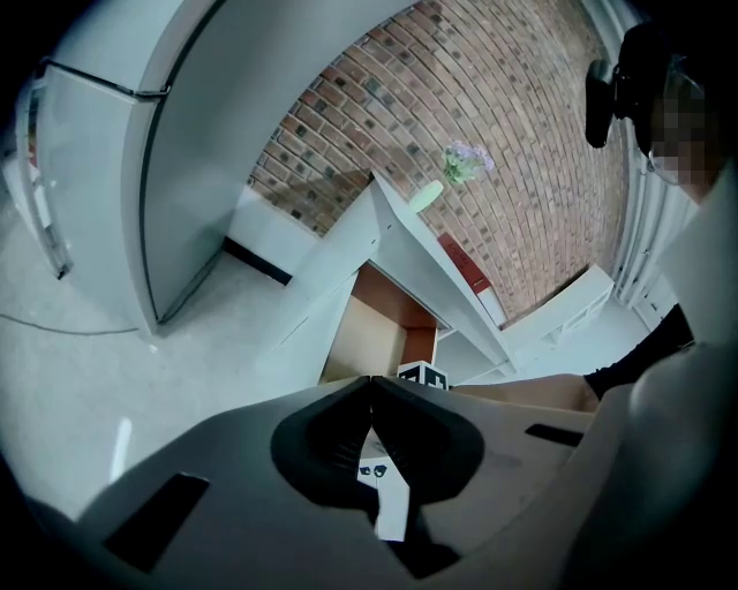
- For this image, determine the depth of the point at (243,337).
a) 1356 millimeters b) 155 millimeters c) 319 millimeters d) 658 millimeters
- d
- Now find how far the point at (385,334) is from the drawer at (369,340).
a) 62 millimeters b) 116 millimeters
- a
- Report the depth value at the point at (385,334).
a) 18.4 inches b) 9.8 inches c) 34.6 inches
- a
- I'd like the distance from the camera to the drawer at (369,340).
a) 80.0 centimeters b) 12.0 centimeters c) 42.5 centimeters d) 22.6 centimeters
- c
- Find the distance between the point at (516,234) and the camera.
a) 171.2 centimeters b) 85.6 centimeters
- b
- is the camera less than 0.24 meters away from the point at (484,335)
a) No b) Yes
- a
